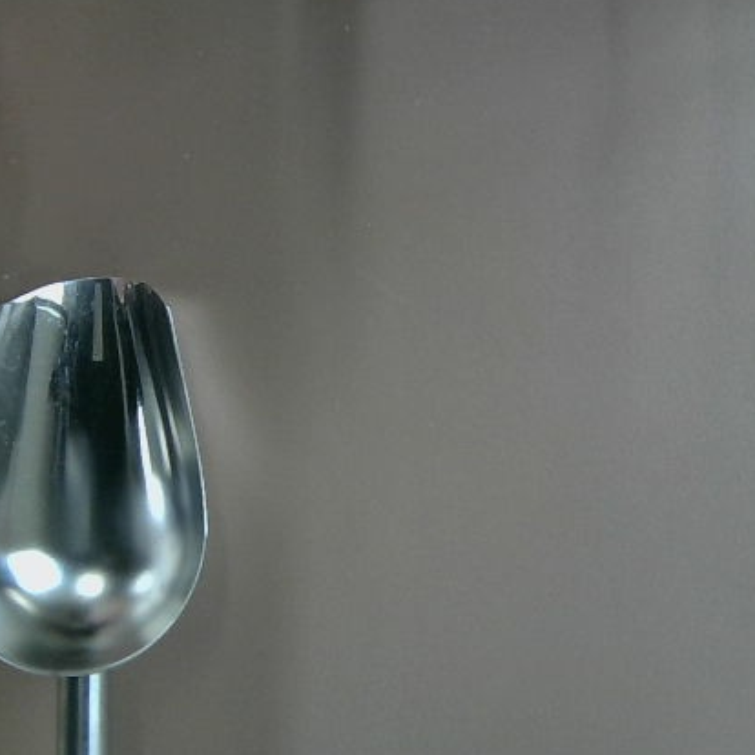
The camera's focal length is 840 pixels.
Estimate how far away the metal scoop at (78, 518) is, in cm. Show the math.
Real size: about 14.9 cm
Opposite edges: (50, 673), (122, 280)
Apparent size = sqrt((122 - 50)^2 + (673 - 280)^2) = 400 px
Depth = focal length * real size / apparent size = 840 * 14.9 / 400 = 31.3 cm
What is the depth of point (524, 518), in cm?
34.9
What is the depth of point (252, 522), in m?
0.349
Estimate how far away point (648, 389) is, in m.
0.347
